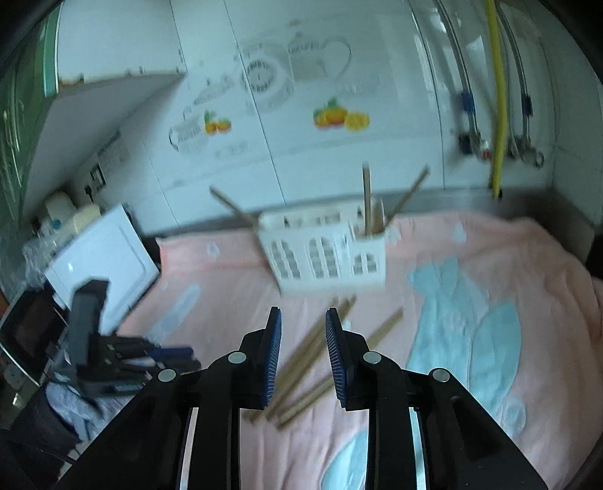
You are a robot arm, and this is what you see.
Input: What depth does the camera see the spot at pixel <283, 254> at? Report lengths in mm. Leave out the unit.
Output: 362
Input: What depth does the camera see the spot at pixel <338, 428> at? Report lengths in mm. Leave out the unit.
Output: 209
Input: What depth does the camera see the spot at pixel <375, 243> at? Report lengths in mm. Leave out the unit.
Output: 322
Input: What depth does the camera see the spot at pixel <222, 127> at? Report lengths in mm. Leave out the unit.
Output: 403
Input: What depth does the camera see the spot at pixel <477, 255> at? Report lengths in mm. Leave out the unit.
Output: 354
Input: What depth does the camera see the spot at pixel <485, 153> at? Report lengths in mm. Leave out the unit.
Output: 257
